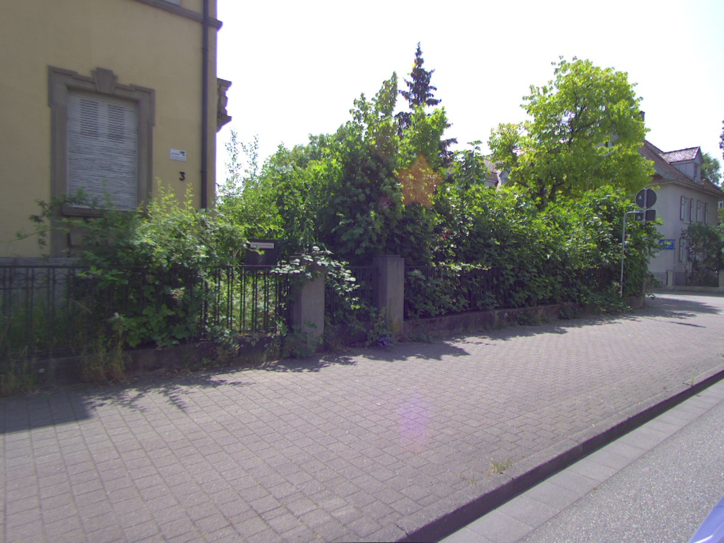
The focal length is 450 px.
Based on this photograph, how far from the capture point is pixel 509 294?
1033cm

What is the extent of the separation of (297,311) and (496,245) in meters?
5.41

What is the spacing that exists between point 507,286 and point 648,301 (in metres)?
11.0

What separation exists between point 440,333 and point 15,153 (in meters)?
7.77

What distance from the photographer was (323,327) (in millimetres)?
6948

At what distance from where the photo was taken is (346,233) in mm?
8685

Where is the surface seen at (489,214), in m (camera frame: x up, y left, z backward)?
(1.35, -3.16, -10.97)

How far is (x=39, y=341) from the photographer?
5.24 meters

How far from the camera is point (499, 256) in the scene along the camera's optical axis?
10184 millimetres

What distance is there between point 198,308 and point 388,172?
4361mm

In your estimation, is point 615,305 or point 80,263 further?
point 615,305

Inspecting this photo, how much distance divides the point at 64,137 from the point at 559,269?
11141mm

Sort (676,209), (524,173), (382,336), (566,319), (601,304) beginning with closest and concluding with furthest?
(382,336) → (566,319) → (601,304) → (524,173) → (676,209)

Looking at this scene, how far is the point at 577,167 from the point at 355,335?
1837 cm

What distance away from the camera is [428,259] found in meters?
9.36

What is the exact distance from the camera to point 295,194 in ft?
28.7

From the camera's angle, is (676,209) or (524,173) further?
(676,209)

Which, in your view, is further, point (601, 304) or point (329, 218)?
point (601, 304)

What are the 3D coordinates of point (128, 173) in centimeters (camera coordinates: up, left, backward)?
(178, 440, -866)

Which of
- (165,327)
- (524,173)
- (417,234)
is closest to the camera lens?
(165,327)

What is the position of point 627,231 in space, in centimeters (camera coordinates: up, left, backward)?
(129, -899, -1479)

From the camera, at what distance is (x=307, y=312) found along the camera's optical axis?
22.2ft

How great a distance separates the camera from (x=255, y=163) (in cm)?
1179
